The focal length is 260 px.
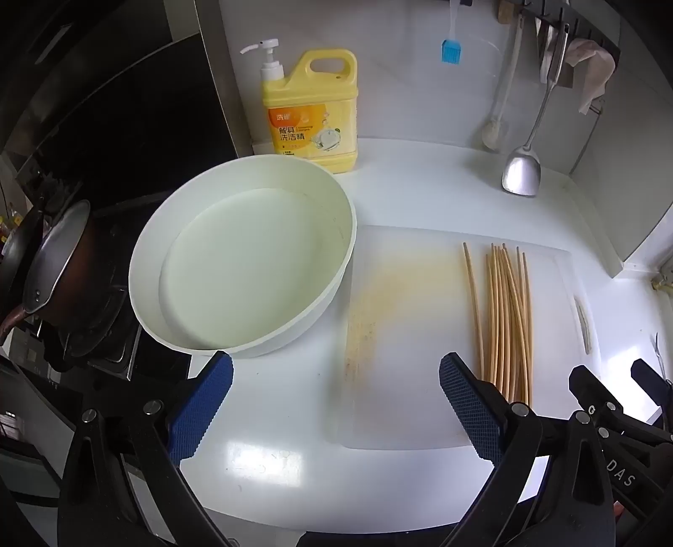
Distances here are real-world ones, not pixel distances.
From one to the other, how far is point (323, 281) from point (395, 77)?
1.177ft

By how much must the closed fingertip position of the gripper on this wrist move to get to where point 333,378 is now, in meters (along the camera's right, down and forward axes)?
(-0.004, 0.067, 0.128)

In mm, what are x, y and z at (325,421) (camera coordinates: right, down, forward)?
(-11, 142, 234)

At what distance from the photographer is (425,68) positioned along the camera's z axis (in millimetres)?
299

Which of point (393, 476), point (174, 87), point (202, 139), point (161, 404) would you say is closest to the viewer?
point (161, 404)

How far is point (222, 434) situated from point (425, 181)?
48.2 cm

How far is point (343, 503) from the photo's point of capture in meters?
0.19

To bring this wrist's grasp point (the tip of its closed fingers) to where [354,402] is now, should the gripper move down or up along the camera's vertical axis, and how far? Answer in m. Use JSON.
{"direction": "down", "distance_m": 0.085}

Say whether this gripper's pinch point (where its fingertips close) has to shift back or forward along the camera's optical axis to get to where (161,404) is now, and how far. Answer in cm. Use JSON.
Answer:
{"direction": "back", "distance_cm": 6.7}

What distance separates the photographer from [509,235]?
0.35 meters

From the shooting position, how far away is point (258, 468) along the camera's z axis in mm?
209

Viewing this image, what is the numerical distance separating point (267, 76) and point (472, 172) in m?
0.41

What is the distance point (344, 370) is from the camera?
10.00 inches

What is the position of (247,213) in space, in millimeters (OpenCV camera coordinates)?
(-130, -98, 352)

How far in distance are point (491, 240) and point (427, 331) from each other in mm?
181

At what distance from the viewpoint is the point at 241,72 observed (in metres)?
0.31

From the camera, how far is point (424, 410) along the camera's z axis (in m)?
0.23

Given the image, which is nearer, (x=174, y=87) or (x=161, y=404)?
(x=161, y=404)

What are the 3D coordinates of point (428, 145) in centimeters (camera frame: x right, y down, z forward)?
(17.6, -26.2, 42.5)

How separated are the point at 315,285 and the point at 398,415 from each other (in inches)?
6.59

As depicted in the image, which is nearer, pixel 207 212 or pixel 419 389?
pixel 419 389

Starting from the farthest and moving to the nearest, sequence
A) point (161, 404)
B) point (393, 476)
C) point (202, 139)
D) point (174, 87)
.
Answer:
1. point (202, 139)
2. point (174, 87)
3. point (393, 476)
4. point (161, 404)

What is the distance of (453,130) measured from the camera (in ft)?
1.29

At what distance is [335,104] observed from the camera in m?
0.30

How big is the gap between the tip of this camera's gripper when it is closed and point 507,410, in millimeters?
88

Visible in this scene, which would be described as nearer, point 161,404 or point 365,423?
point 161,404

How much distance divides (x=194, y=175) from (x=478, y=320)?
521 mm
